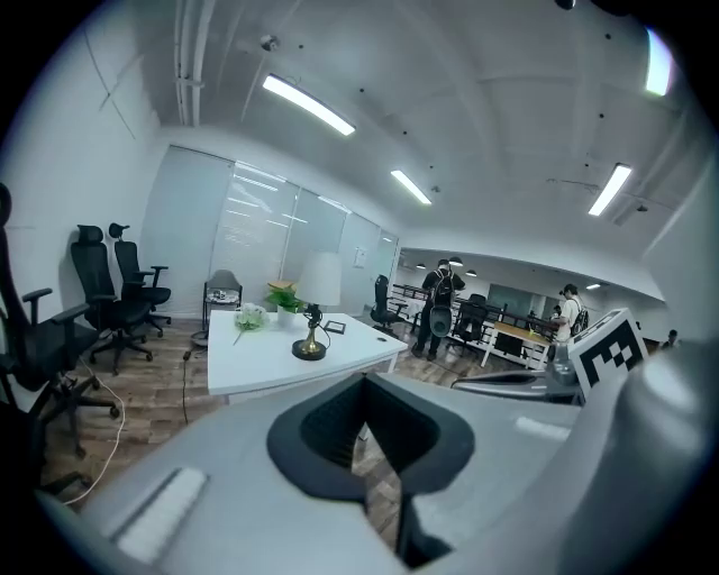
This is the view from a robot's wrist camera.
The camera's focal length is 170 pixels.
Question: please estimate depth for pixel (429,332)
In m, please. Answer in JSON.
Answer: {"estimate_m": 2.50}

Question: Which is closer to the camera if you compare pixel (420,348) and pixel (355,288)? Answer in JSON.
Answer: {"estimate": "pixel (420,348)"}

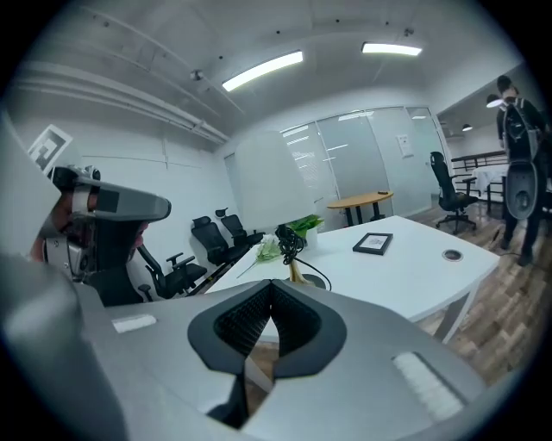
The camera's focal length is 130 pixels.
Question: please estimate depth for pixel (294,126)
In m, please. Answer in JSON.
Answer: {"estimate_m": 2.24}

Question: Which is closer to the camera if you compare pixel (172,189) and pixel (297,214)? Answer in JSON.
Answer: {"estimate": "pixel (297,214)"}

